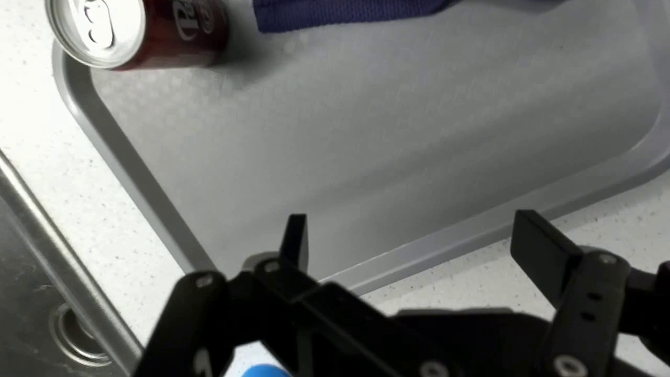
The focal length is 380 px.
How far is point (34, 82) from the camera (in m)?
0.318
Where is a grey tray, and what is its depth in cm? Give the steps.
Pixel: (405, 127)
Edges: (361, 24), (361, 291)
Span in pixels = 291 - 24 = 267 px
Real span ≈ 21.5 cm
Depth = focal length × real span / span in pixels = 380 × 21.5 / 267 = 30.6 cm
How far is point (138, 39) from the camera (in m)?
0.193
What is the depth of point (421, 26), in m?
0.270
